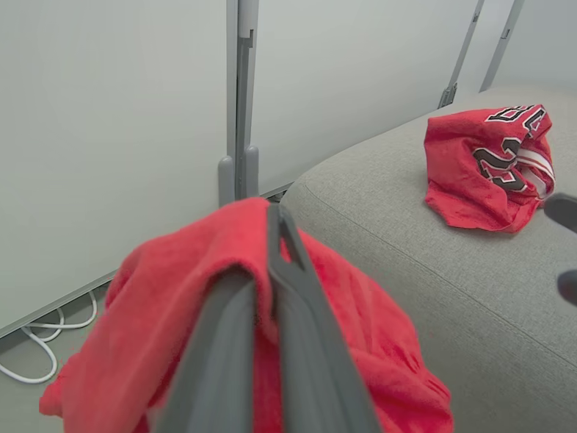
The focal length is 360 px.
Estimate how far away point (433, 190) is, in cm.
50.0
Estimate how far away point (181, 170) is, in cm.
73.4
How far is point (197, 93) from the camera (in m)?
0.68
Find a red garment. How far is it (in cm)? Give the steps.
Location: (490, 172)
Endpoints: (485, 109), (492, 230)
Apparent span = sqrt((492 - 485)^2 + (230 - 109)^2) = 121 px
Physical span: about 15.1 cm
Depth = focal length * physical span / apparent span = 360 * 15.1 / 121 = 44.9 cm
